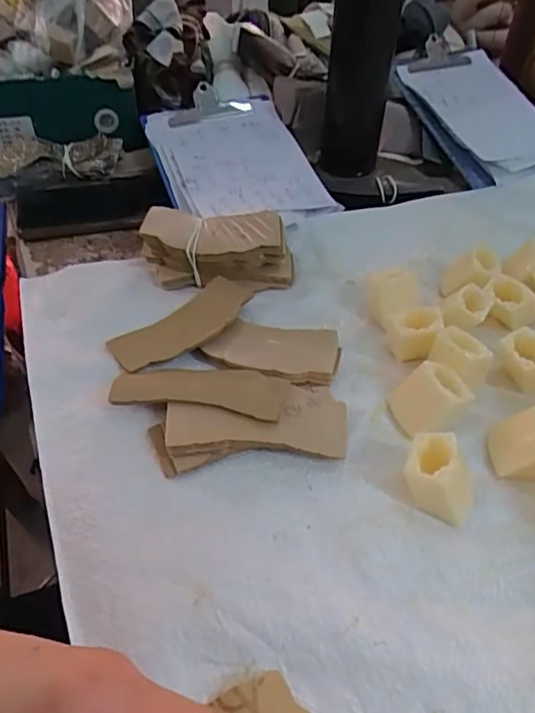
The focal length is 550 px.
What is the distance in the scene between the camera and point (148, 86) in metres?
0.586

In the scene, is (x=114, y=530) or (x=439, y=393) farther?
(x=439, y=393)

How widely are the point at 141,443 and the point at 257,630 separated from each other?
135 millimetres

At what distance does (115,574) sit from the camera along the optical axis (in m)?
0.290

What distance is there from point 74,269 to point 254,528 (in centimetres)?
28.3

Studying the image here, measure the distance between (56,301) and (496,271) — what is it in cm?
35.4

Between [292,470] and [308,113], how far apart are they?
433 mm

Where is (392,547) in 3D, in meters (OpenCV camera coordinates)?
(0.070, 0.107, 0.306)

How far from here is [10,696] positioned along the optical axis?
0.528 ft

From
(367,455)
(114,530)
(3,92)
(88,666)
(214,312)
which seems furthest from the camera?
(3,92)

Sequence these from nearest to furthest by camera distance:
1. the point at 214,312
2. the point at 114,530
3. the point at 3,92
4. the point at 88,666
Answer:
the point at 88,666
the point at 114,530
the point at 214,312
the point at 3,92

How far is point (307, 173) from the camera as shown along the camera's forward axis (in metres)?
0.532

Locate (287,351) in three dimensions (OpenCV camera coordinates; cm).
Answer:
(1.4, -0.3, 39.5)

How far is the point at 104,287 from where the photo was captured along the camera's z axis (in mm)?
453

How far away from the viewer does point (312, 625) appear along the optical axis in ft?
0.888

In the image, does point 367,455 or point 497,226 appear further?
point 497,226

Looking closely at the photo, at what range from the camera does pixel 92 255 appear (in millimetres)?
490

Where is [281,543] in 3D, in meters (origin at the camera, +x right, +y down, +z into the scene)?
(0.008, 0.104, 0.304)

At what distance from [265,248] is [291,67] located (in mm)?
334

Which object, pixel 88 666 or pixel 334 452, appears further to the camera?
pixel 334 452

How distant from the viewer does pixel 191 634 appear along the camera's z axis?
26.7cm

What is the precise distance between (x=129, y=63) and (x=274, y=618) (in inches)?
21.74

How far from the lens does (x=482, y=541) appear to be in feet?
1.017
